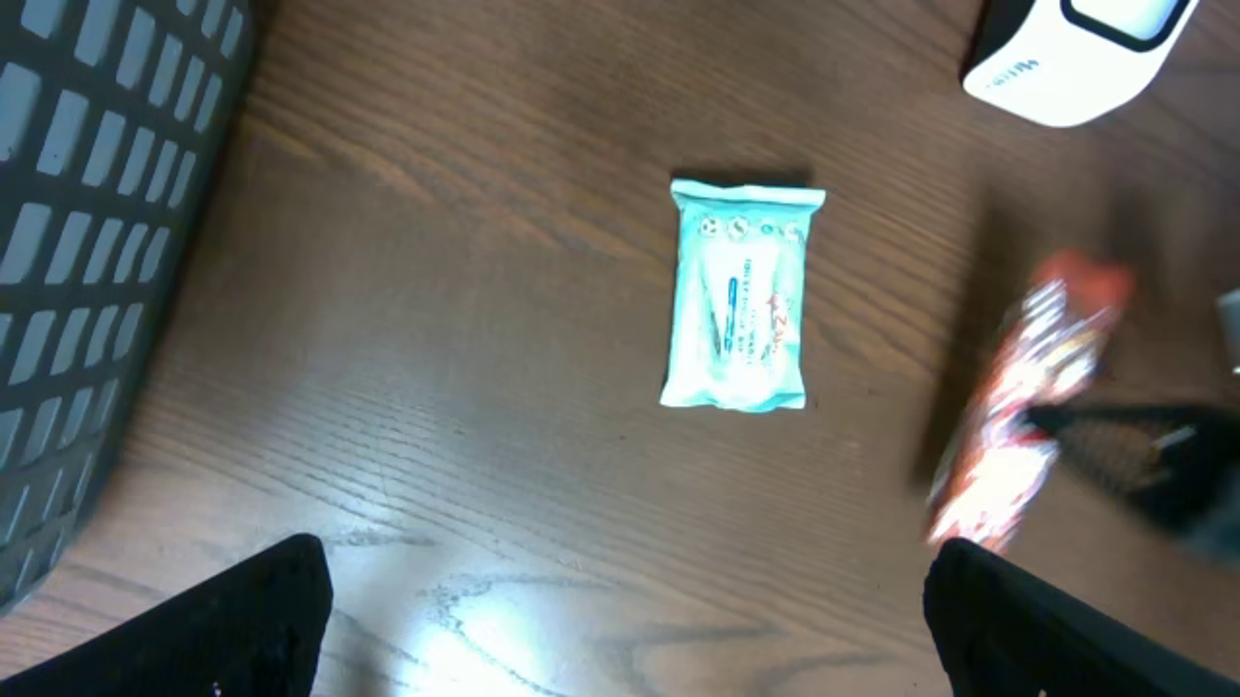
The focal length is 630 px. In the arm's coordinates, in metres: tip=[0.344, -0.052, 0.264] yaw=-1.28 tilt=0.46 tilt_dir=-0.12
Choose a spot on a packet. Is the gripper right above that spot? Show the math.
Packet: at (733, 368)
Where the gripper would land: (527, 388)
Gap right in the image ≈ 0.115 m
Gap up in the image ≈ 0.014 m
Image right, in the arm's axes = (cos(yaw), sin(yaw)) = (cos(-1.28), sin(-1.28)) = (0.287, -0.958)
Image up, in the arm's axes = (-sin(yaw), cos(yaw)) = (0.958, 0.287)
Move = gap right × image right + gap up × image up = 0.115 × (0.287, -0.958) + 0.014 × (0.958, 0.287) = (0.046, -0.106) m
New position = tip + move = (0.344, -0.052) + (0.046, -0.106) = (0.390, -0.158) m
Length of the move = √(0.046² + (-0.106)²) = 0.116 m
Lined up (within 0.02 m)? 0.116 ≥ 0.02, so no
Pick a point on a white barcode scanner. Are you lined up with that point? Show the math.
White barcode scanner: at (1070, 51)
Where the gripper would land: (527, 388)
Gap right in the image ≈ 0.295 m
Gap up in the image ≈ 0.195 m
Image right, in the arm's axes = (cos(yaw), sin(yaw)) = (cos(-1.28), sin(-1.28)) = (0.287, -0.958)
Image up, in the arm's axes = (-sin(yaw), cos(yaw)) = (0.958, 0.287)
Move = gap right × image right + gap up × image up = 0.295 × (0.287, -0.958) + 0.195 × (0.958, 0.287) = (0.271, -0.227) m
New position = tip + move = (0.344, -0.052) + (0.271, -0.227) = (0.615, -0.279) m
Length of the move = √(0.271² + (-0.227)²) = 0.354 m
Lined up (within 0.02 m)? 0.354 ≥ 0.02, so no
